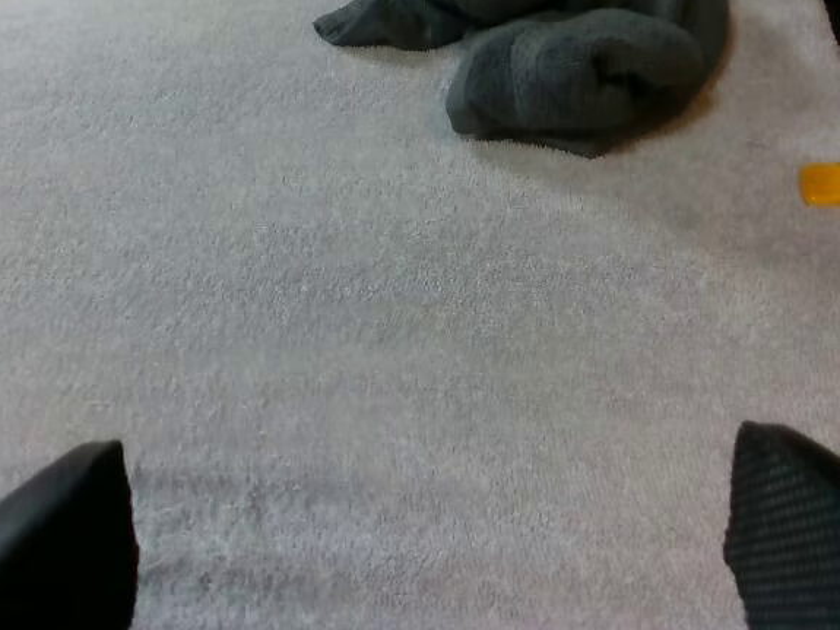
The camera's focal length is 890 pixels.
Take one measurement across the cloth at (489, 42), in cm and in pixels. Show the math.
Actual size ≈ 24.0 cm
Edge pixels: (332, 42), (723, 42)
Apparent size = 723 − 332 = 391 px
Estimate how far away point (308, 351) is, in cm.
42.1
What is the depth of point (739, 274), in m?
0.409
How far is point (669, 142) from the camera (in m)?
0.473
